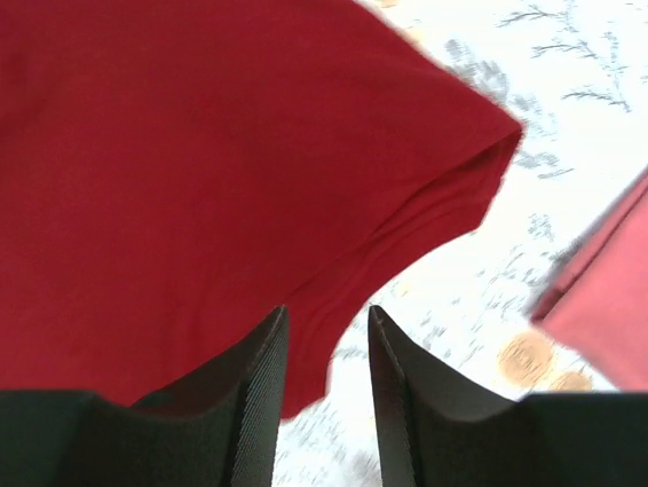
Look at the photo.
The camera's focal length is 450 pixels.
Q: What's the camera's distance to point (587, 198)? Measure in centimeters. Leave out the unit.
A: 26.2
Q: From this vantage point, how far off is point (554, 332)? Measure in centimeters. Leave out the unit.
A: 25.9
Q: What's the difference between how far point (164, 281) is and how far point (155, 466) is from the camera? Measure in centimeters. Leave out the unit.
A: 20.9
